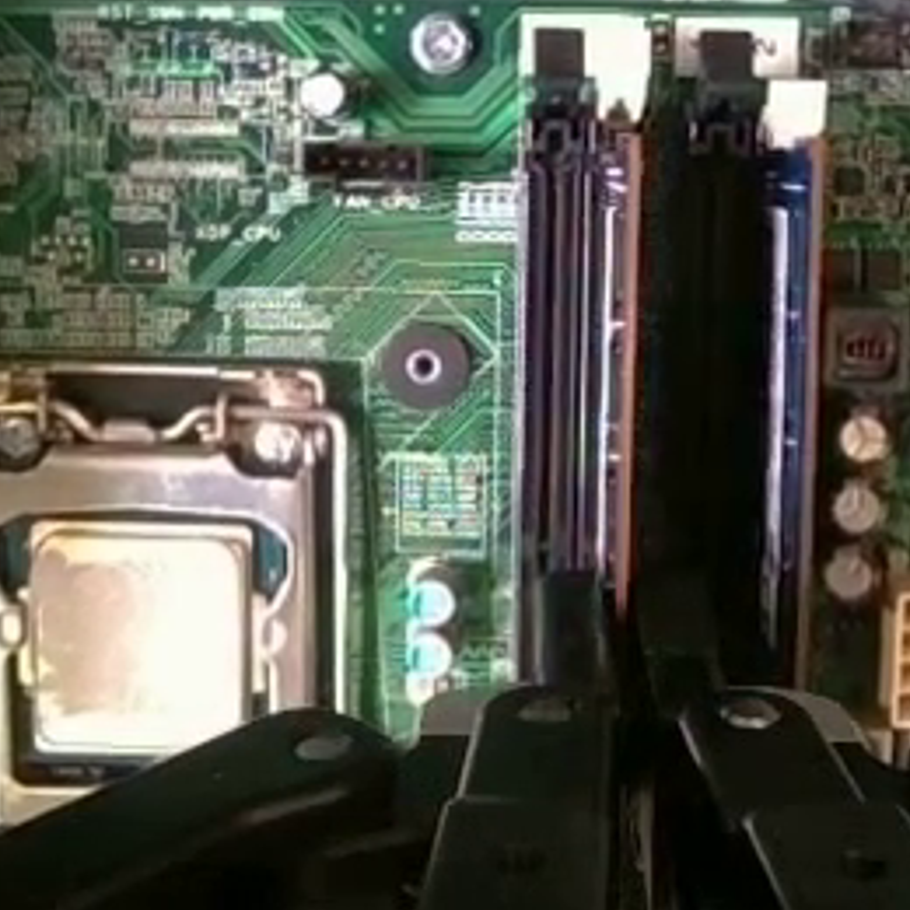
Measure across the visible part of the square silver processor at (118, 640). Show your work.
Physical span ≈ 3.1 cm
Endpoints: (29, 640), (253, 640)
Span in the image = 253 − 29 = 224 px
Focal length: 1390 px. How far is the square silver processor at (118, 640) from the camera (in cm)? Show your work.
Depth = focal length × physical span / span in the image = 1390 × 3.1 / 224 = 19.2 cm
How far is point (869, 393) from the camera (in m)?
0.181
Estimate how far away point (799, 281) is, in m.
0.157
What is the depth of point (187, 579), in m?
0.187
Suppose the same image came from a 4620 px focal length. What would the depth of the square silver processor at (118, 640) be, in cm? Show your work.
Depth = focal length × physical span / span in the image = 4620 × 3.1 / 224 = 63.9 cm
